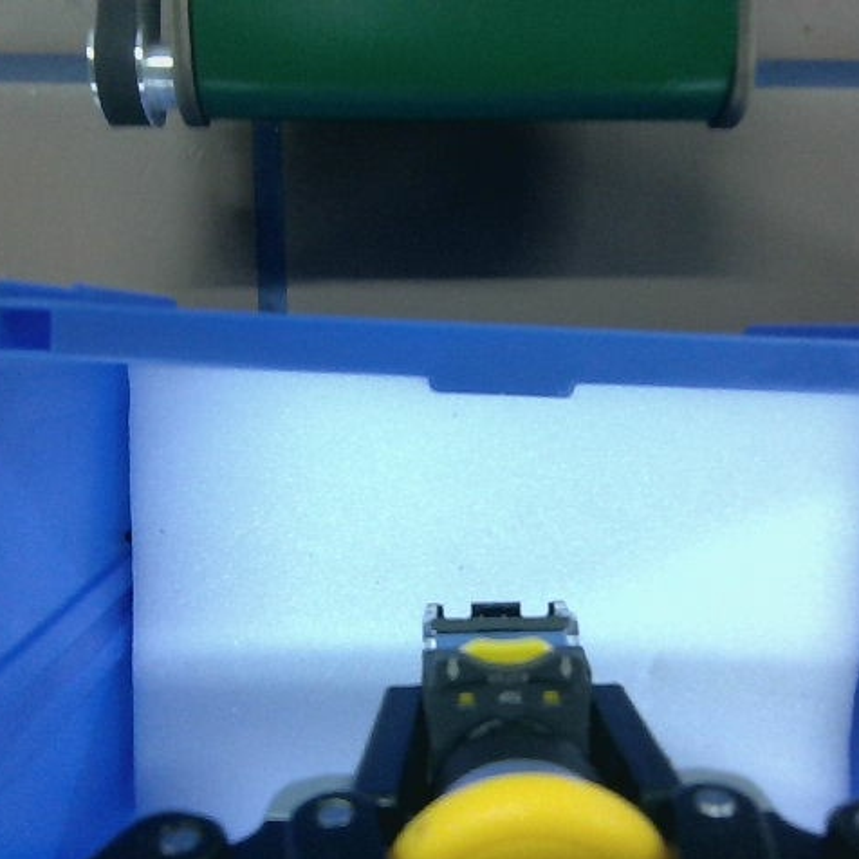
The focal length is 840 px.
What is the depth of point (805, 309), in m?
0.315
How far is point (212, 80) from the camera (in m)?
0.226
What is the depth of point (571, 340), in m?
0.170
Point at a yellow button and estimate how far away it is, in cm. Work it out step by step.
Pixel: (522, 840)
Edge pixels: (417, 818), (646, 818)
Apparent span = 646 - 417 = 229 px
Actual span ~ 3.0 cm
Depth = focal length * actual span / apparent span = 840 * 3.0 / 229 = 11.0 cm
